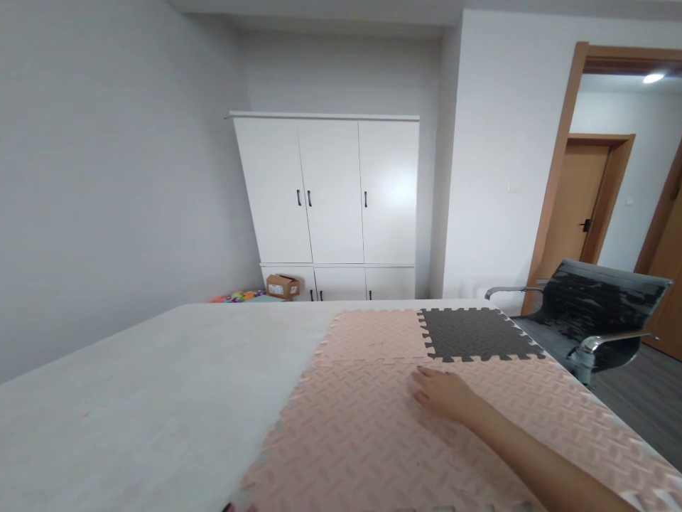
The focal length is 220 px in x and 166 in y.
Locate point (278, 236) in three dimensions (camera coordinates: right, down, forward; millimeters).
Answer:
(-410, -185, 1755)

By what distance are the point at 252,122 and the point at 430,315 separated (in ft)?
5.41

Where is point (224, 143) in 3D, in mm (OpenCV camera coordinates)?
(-613, -829, 1458)

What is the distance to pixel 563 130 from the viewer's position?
91.6 cm

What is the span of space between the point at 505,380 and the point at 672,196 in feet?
7.21

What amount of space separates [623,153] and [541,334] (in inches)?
128.18

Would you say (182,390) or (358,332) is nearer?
(182,390)

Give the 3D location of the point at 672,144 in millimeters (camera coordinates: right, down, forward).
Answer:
(4521, -2081, 1836)

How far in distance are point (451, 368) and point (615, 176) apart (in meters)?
3.89

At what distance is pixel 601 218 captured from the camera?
2.23 meters

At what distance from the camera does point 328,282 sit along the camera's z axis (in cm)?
184.1

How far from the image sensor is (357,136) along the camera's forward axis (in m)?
1.31

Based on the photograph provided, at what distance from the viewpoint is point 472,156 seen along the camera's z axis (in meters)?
1.08

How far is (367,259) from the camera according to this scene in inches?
65.17

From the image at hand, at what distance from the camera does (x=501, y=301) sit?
1.37 m

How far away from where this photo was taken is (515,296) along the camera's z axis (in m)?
1.36

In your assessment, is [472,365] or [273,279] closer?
[472,365]

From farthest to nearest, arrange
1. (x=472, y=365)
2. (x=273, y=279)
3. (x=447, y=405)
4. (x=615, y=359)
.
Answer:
(x=273, y=279) → (x=615, y=359) → (x=472, y=365) → (x=447, y=405)

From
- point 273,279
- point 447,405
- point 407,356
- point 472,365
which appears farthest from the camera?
point 273,279

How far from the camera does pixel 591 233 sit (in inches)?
93.57

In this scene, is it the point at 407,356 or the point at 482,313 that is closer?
the point at 407,356

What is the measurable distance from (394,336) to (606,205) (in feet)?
12.97

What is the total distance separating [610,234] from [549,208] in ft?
9.22
